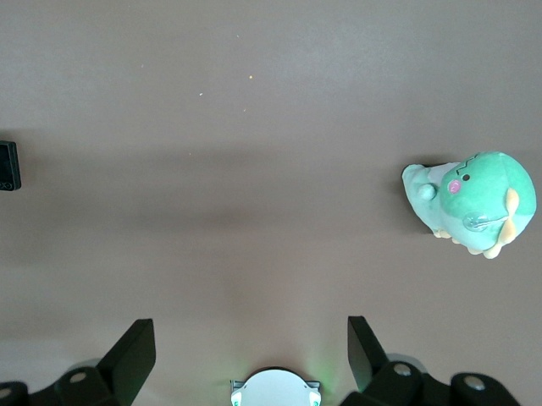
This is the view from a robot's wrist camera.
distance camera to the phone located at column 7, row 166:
21.2 inches
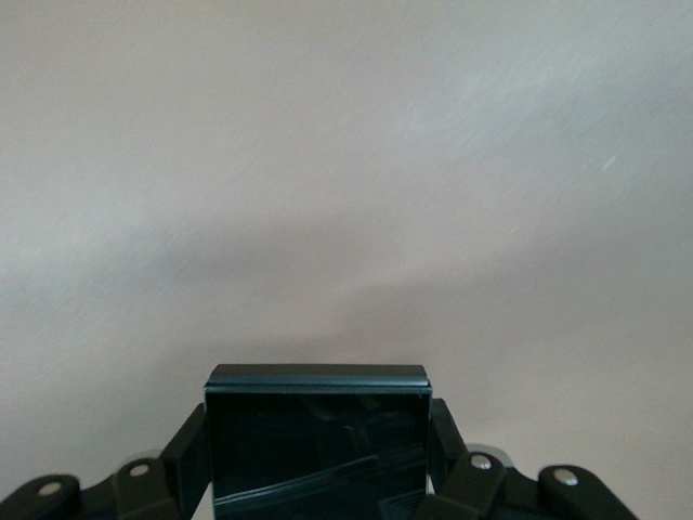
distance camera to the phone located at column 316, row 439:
5.3 inches
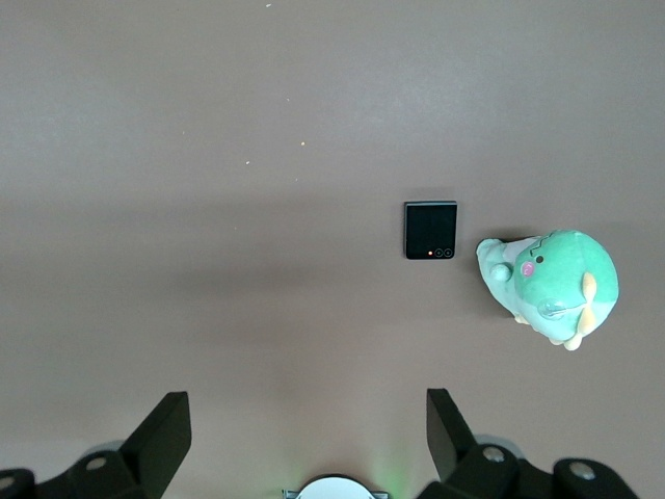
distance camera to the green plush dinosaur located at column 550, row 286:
16.6 inches
